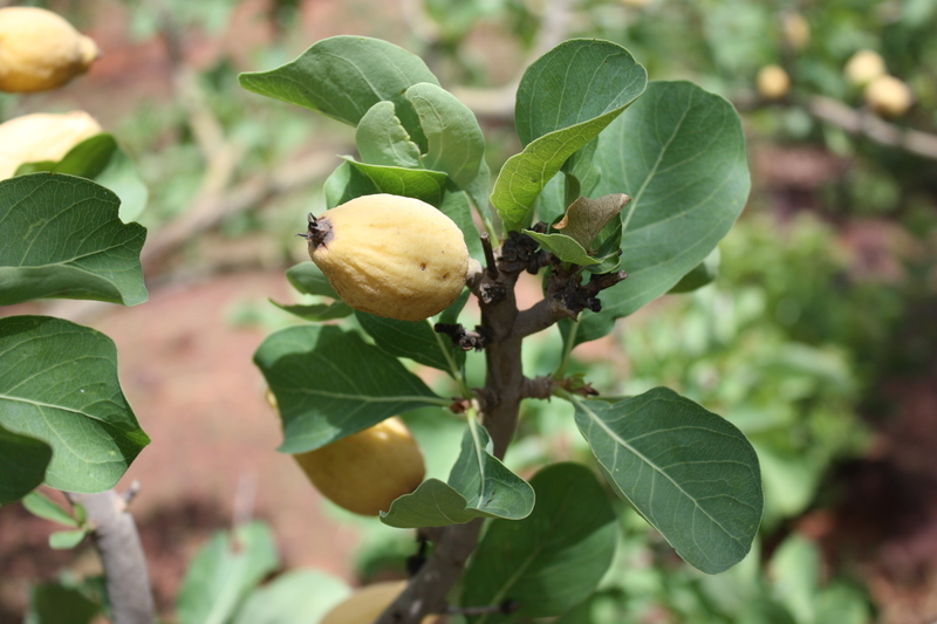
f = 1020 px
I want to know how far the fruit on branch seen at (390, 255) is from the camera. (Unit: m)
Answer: 0.28 meters
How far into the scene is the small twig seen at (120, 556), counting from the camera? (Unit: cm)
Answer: 38 centimeters
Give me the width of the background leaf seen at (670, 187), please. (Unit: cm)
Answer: 5 centimeters
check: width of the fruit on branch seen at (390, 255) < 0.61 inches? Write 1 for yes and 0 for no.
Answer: 0
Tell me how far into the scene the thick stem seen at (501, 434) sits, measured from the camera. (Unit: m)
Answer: 0.34 meters
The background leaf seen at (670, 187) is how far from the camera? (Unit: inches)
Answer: 14 inches
